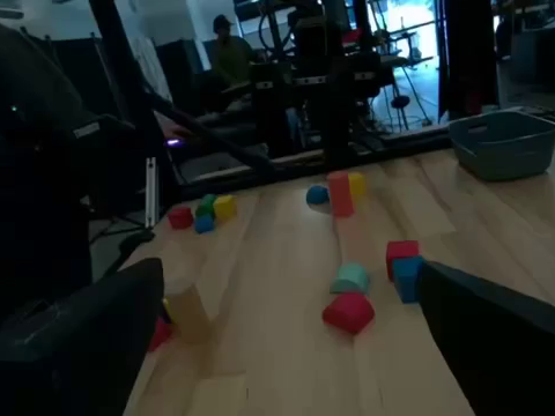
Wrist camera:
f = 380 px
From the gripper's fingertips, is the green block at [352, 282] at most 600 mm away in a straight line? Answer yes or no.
Yes.
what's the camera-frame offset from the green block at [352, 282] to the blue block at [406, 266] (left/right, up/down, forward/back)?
Right by 44 mm, then up by 19 mm, then back by 24 mm.
